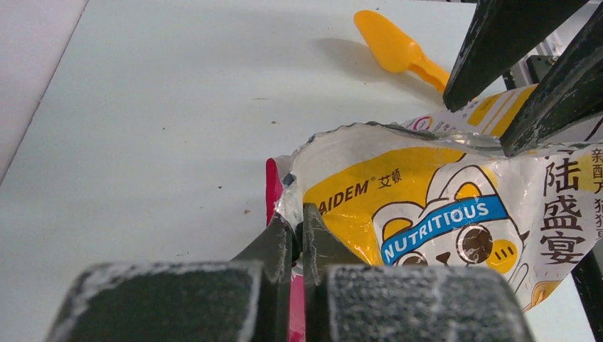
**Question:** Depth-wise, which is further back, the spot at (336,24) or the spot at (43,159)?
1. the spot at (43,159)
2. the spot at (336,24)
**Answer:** 2.

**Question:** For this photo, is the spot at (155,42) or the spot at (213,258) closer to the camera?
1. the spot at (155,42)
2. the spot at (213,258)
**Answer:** 2.

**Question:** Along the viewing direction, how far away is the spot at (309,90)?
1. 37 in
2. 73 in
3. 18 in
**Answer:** 3.

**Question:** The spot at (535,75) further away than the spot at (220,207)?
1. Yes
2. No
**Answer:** 1.

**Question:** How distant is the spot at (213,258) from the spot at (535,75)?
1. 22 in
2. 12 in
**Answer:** 1.

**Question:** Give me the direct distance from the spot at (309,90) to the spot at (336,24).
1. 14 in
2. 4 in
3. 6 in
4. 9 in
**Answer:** 3.

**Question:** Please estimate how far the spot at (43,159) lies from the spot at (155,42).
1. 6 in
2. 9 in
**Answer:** 2.

